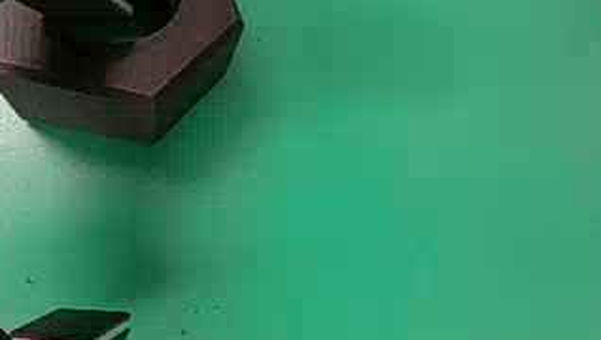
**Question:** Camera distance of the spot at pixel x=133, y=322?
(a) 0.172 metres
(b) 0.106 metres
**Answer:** a

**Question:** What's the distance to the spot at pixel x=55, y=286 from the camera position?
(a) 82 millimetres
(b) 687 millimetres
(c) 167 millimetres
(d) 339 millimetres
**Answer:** c

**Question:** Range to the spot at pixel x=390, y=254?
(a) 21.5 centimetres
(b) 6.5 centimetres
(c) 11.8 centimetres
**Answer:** a

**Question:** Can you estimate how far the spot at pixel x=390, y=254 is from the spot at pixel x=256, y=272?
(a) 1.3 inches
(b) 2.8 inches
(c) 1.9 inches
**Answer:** b

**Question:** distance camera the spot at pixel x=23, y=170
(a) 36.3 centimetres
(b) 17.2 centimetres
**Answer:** b

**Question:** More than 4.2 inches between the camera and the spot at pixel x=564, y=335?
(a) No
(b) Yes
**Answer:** b

